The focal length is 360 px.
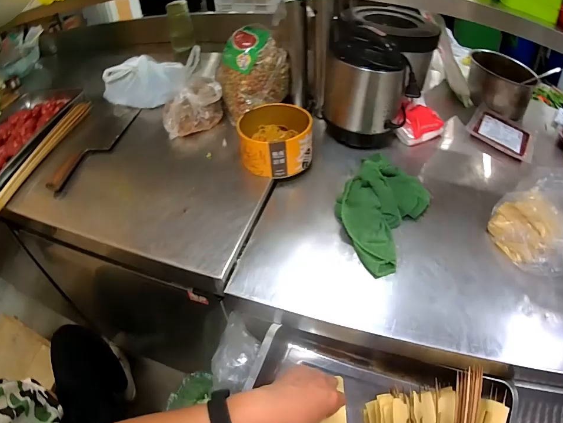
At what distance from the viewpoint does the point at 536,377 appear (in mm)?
375

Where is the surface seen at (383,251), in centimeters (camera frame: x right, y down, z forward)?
(14.1, 5.4, 48.4)

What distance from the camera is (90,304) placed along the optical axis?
3.196ft

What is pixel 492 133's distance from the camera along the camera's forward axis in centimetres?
68.2

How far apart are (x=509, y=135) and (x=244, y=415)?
0.751 meters

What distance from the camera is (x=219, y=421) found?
0.309m

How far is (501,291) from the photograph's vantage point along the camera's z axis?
0.440 metres

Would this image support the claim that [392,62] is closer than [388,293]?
No

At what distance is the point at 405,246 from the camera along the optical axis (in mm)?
501

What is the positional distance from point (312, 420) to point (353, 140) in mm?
480

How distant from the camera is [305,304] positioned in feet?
1.451

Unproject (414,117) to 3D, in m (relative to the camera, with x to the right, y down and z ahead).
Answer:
(0.258, -0.184, 0.650)

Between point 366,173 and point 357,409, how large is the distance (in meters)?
0.336

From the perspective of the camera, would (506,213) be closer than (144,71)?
Yes

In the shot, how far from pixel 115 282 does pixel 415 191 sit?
29.24 inches

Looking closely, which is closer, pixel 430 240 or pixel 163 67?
pixel 430 240

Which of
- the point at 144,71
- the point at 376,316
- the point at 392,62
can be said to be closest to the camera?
the point at 376,316

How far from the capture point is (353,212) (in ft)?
1.656

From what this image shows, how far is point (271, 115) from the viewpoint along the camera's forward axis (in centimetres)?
62.3

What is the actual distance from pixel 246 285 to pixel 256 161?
0.203 metres

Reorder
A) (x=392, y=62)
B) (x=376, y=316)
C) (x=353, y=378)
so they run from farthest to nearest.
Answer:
(x=392, y=62) → (x=353, y=378) → (x=376, y=316)

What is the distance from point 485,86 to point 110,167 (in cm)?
86.6

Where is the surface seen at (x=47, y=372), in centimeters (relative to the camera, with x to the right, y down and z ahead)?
(-62.9, 42.5, 75.1)
